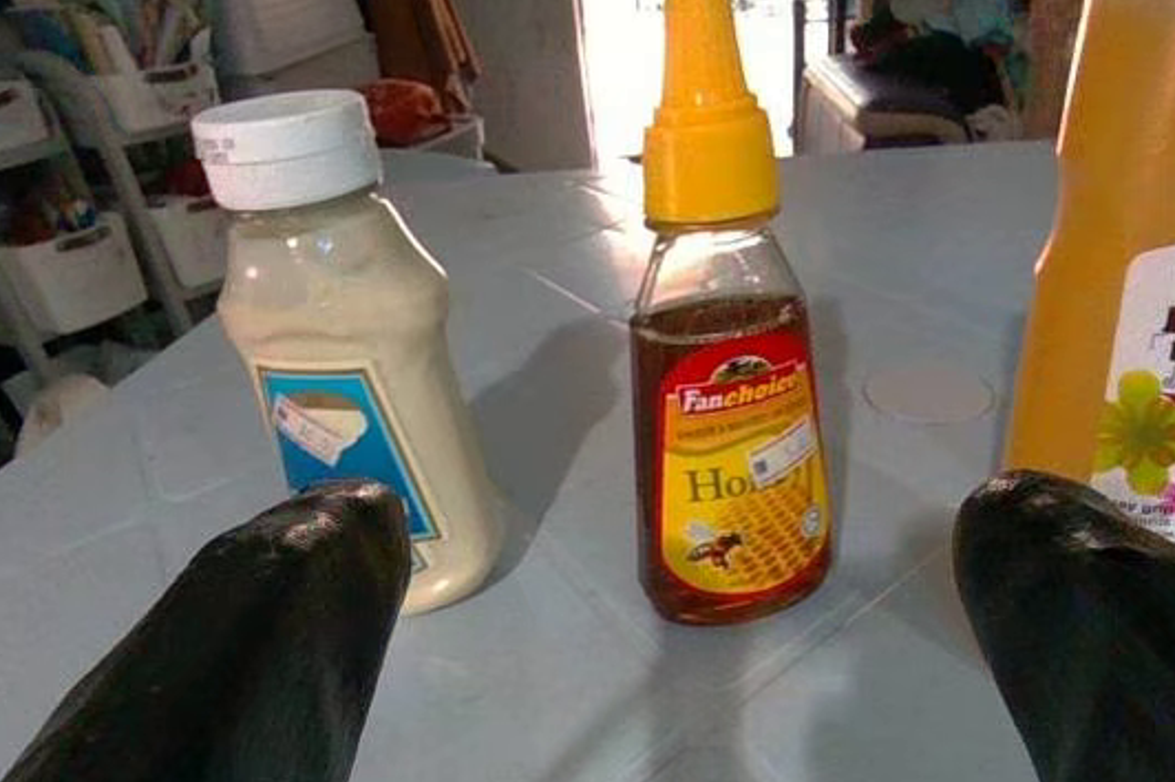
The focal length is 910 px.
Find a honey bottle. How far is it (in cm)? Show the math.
Pixel: (734, 445)
Edges: (636, 299), (802, 292)
Size in the image = √((802 − 636)² + (299 − 292)²) = 166 px
True size ≈ 4.1 cm
Distance = focal length × true size / size in the image = 910 × 4.1 / 166 = 22.5 cm
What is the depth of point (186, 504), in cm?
34.8
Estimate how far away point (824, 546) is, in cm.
25.6
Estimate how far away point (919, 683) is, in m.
0.23
